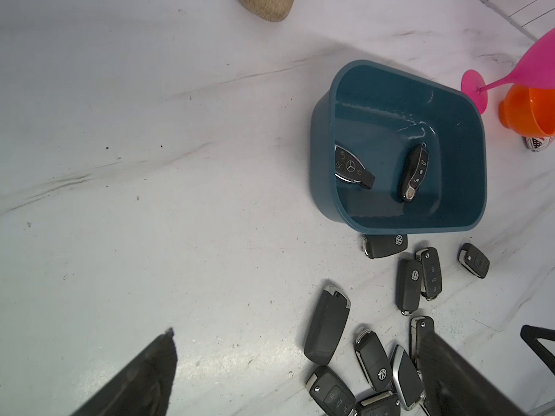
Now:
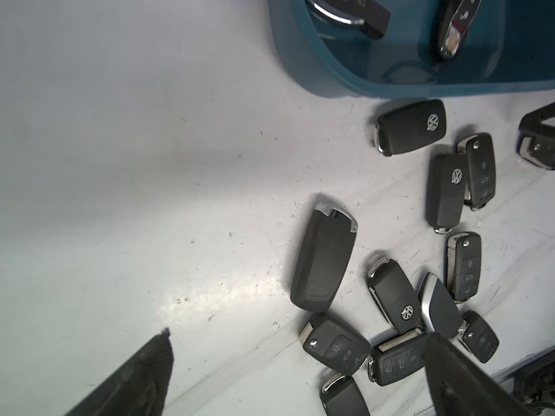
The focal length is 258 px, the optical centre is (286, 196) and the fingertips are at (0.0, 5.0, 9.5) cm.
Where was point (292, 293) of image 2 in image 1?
[305, 349]
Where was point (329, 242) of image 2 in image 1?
[333, 313]
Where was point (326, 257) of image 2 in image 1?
[330, 324]
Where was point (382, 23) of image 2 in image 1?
[370, 182]
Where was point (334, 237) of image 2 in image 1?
[336, 310]
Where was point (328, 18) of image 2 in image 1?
[340, 179]
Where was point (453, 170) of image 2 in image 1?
[412, 271]
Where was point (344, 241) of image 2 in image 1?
[342, 313]
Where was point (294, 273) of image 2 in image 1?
[307, 334]
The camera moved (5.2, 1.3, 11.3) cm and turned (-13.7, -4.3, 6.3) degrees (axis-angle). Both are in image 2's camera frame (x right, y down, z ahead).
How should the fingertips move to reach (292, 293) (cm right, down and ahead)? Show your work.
In image 1: (305, 349)
Lens distortion: small
Corrected for the turn = (305, 349) rotated by (13.7, 4.3, -6.3) degrees = (334, 272)
Disparity in x = 334 - 292 = 42 px
Pixels from centre = 334 - 286 = 48 px
Depth = (focal length * move right - pixels from centre * move ahead) / disparity = (258 * 5.2 - 48 * 11.3) / 42 = (1341.6 - 542.4) / 42 = 799.2 / 42 = 19.0 cm
Right of the camera ~ 0.5 cm
Down from the camera ~ 6.7 cm
From the fingertips = (right, down, depth) - fingertips = (0.5, 6.7, 19.0) - (0.0, 5.0, 9.5) = (0.5, 1.7, 9.5) cm
Is that point where the fingertips would close? no
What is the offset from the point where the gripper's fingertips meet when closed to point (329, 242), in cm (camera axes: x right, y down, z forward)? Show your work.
In image 1: (333, 313)
Lens distortion: small
Corrected for the turn = (333, 313) rotated by (13.7, 4.3, -6.3) degrees = (358, 240)
Disparity in x = 358 - 329 = 29 px
Pixels from centre = 358 - 286 = 72 px
Depth = (focal length * move right - pixels from centre * move ahead) / disparity = (258 * 5.2 - 72 * 11.3) / 29 = (1341.6 - 813.6) / 29 = 528 / 29 = 18.2 cm
Right of the camera ~ 3.1 cm
Down from the camera ~ 3.0 cm
From the fingertips = (right, down, depth) - fingertips = (3.1, 3.0, 18.2) - (0.0, 5.0, 9.5) = (3.1, -2.0, 8.7) cm
Is that point where the fingertips would close? no
